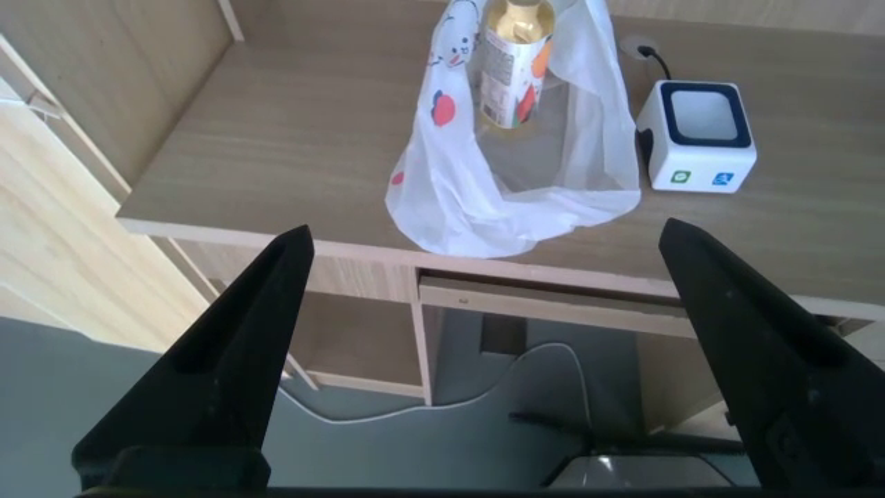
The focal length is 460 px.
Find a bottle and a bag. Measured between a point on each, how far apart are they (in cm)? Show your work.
Bottle: pixel (508, 29), depth ≈ 46.0 cm
Bag: pixel (490, 192), depth ≈ 36.7 cm
Difference across the image ≈ 18.0 cm
Depth difference = 46.0 − 36.7 = 9.3 cm
Total distance = √(difference across the image² + depth difference²) = √(18.0² + 9.3²) = 20.3 cm
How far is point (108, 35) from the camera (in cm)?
48.9
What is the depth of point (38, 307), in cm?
100.8
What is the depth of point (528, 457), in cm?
103.4
